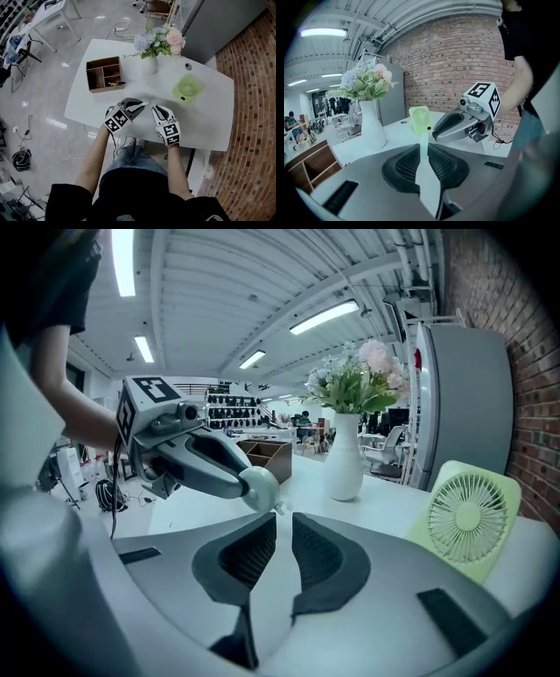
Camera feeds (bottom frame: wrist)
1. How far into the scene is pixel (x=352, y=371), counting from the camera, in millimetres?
Approximately 229 mm
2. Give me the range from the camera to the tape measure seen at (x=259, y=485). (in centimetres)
Approximately 12.6 cm
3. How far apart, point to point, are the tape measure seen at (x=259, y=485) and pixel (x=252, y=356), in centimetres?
Approximately 372.3 cm
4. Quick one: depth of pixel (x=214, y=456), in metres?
Approximately 0.174 m
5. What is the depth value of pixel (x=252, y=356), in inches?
Approximately 115.1 in
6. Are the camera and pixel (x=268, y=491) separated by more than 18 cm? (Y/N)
N
